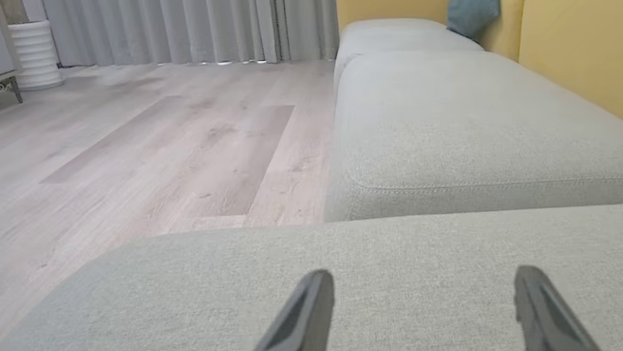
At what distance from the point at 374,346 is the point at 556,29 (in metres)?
1.241

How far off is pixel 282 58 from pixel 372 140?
313.2cm

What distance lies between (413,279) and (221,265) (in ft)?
0.550

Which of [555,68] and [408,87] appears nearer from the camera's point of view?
[408,87]

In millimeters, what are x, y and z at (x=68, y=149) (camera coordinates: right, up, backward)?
(-905, 85, -2039)

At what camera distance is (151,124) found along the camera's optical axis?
91.16 inches

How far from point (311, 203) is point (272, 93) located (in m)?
1.484

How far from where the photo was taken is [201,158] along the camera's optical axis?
1.824 metres

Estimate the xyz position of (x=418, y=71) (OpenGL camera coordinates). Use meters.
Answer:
(0.268, 0.261, -1.183)

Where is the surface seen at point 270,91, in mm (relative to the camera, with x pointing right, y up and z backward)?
(-211, 458, -2807)

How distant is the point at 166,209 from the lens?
143.6 centimetres

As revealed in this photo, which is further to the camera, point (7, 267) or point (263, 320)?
point (7, 267)

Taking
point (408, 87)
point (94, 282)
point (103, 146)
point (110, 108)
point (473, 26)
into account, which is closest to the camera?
point (94, 282)

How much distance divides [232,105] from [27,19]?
153.6 centimetres

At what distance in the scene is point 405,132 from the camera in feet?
2.460

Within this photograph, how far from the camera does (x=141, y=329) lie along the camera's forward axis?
346 mm

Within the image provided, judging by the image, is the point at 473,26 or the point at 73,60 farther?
the point at 73,60

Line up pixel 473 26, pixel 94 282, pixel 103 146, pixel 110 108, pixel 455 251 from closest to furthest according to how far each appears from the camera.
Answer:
pixel 455 251 → pixel 94 282 → pixel 473 26 → pixel 103 146 → pixel 110 108

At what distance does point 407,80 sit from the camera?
3.623 feet

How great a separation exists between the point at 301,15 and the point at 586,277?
360.4 cm

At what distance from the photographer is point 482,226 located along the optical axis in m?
0.420

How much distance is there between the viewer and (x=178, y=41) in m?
3.835

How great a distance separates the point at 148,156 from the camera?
6.189 ft
